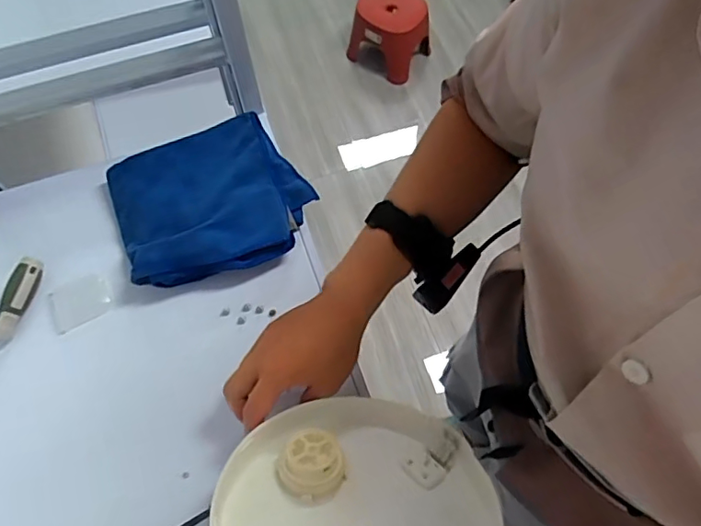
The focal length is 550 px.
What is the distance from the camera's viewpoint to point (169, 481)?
1.687 ft

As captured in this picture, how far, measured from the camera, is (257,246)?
0.574m

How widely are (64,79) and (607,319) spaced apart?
1.872 feet

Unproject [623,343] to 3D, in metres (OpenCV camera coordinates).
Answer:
(0.160, 0.047, 0.322)

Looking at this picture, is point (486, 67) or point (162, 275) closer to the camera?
point (486, 67)

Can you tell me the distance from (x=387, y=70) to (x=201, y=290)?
1554mm

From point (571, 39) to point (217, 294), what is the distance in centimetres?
42.8

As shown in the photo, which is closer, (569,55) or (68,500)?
(569,55)

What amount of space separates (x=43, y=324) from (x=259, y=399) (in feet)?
0.903

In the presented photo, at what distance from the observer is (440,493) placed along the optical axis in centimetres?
43.1

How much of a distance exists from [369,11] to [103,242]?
1.447m

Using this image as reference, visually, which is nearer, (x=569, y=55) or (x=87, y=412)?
(x=569, y=55)

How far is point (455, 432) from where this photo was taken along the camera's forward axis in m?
0.460

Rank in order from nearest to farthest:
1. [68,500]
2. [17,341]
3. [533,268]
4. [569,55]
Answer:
[569,55], [533,268], [68,500], [17,341]

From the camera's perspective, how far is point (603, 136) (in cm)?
27.5

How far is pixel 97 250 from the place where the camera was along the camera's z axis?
60.6 cm

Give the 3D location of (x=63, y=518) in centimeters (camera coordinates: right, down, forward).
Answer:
(-25.8, 22.9, 49.3)

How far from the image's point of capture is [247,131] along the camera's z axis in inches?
25.07

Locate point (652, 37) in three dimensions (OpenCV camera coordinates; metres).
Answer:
(0.135, -0.101, 0.246)

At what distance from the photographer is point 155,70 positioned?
587 mm

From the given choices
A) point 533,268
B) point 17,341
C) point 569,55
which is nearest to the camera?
point 569,55

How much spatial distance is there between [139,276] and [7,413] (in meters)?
0.177

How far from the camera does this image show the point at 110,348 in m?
0.568
